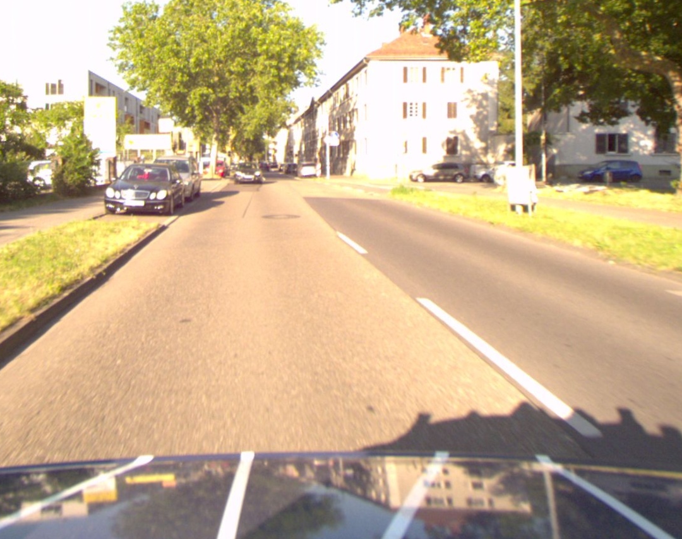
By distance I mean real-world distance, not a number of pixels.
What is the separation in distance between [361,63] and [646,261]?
41.4m

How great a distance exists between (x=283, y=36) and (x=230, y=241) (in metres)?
31.3

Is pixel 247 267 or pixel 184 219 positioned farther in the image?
pixel 184 219

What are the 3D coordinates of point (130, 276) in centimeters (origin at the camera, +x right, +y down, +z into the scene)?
(-315, 11, 824)

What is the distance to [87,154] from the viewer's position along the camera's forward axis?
67.1 ft

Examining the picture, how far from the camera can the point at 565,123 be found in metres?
46.9

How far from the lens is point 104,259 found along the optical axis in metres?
8.55

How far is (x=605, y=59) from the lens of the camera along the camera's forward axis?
71.5ft

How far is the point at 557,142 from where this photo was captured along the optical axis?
45.8m

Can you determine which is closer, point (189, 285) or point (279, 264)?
point (189, 285)

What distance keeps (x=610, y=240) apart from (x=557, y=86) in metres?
19.9

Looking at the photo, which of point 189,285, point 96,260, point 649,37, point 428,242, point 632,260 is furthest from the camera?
point 649,37

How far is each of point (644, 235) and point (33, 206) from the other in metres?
15.2

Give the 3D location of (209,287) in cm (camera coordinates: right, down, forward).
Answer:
(-179, 23, 757)

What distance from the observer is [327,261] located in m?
9.31

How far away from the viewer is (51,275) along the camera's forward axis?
7205 millimetres

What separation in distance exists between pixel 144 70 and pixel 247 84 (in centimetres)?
896

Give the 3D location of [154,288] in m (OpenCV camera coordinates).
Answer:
(-2.50, 0.26, 7.41)

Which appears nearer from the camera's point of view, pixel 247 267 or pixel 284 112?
pixel 247 267

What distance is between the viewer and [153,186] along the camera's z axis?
15.1m

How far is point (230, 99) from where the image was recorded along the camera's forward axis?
48524mm

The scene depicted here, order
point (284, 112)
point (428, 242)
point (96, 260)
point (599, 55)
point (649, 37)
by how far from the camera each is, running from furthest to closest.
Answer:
point (284, 112) → point (649, 37) → point (599, 55) → point (428, 242) → point (96, 260)

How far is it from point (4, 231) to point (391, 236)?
817cm
